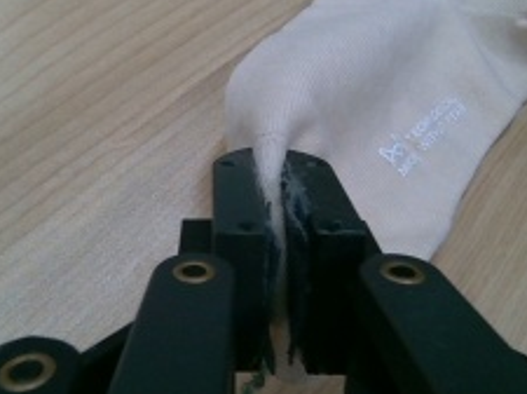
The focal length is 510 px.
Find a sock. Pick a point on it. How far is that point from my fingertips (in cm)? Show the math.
Where the fingertips would meet: pixel (259, 219), depth ≈ 11.4 cm
Sock: pixel (441, 29), depth ≈ 17.5 cm
Ahead = object depth − fingertip depth = 17.5 − 11.4 = 6.1 cm
Right of the fingertips ≈ 6.8 cm
Down from the fingertips ≈ -6.1 cm
Distance = √(ahead² + right² + down²) = √(6.1² + 6.8² + (-6.1)²) = 11.0 cm
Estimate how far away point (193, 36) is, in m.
0.167
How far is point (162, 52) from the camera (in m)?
0.161
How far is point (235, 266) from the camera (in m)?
0.080
